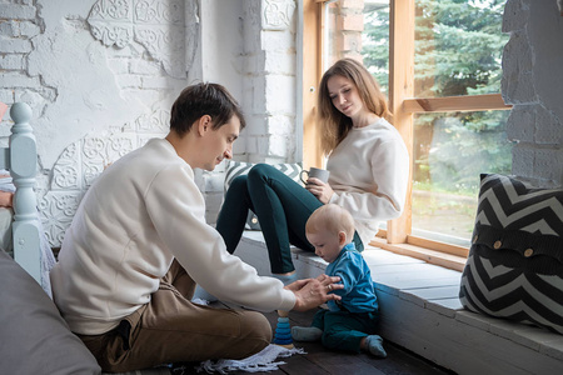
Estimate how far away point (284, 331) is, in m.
2.428
